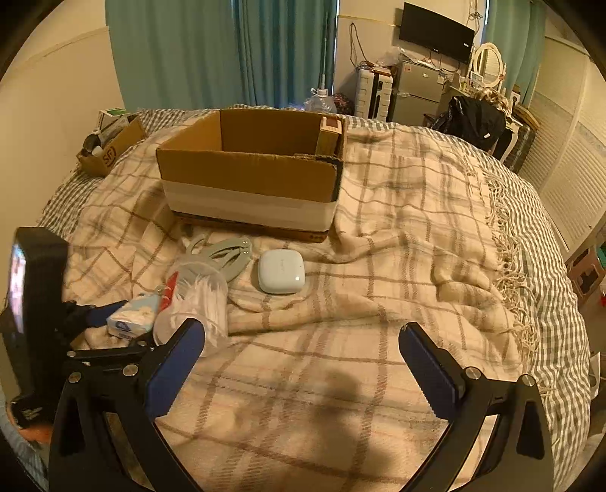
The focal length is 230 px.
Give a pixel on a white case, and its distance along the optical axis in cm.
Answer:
[281,271], 23.8 cm

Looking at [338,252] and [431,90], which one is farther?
[431,90]

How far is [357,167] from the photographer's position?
38.7cm

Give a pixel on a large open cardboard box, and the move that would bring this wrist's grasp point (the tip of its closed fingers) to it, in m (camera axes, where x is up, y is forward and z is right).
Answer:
[250,174], offset (0.116, 0.092, -0.054)

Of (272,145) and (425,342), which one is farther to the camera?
(272,145)

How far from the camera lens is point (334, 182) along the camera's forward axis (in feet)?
0.72

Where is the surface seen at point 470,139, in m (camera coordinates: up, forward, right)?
(0.671, 0.984, 0.981)

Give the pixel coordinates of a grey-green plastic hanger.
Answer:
[223, 257]

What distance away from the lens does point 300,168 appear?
0.21m

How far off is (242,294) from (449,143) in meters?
0.53

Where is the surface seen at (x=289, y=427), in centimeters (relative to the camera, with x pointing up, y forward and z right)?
(-9.8, 10.6, -0.8)

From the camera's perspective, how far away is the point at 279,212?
25.2cm

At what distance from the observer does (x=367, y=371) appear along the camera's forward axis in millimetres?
137

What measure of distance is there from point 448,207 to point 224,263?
0.35 meters

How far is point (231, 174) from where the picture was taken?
0.730ft

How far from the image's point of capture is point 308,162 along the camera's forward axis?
206 mm

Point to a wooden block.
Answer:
[328, 140]

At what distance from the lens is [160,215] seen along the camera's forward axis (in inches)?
11.37

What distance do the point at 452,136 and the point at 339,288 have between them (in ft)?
1.87

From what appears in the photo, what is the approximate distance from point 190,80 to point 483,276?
1.76 meters
